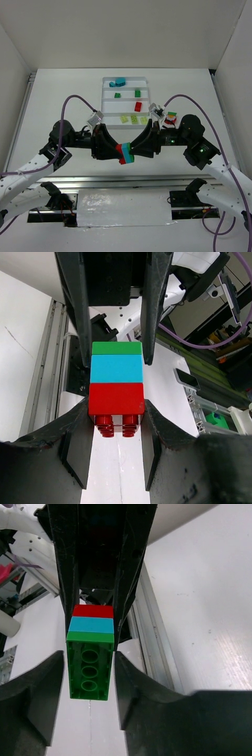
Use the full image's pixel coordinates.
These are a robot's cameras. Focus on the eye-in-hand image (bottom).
(1) Find: distance between gripper tips and the green brick located at (89, 667).
Solution: It's 9 millimetres.
